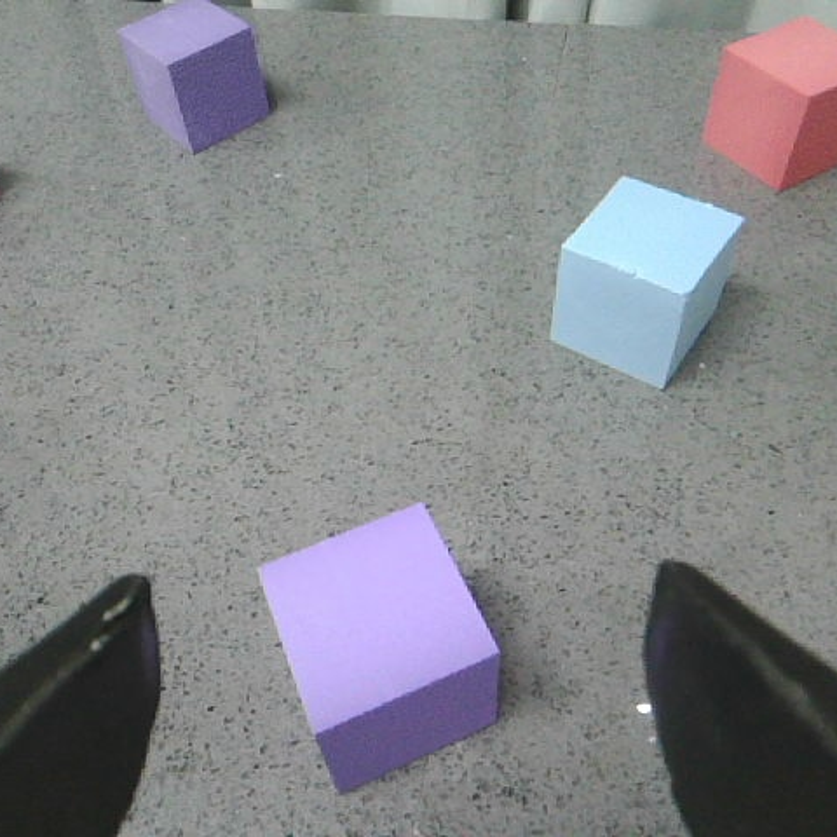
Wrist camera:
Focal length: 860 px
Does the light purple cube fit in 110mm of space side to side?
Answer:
Yes
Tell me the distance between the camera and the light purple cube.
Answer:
267mm
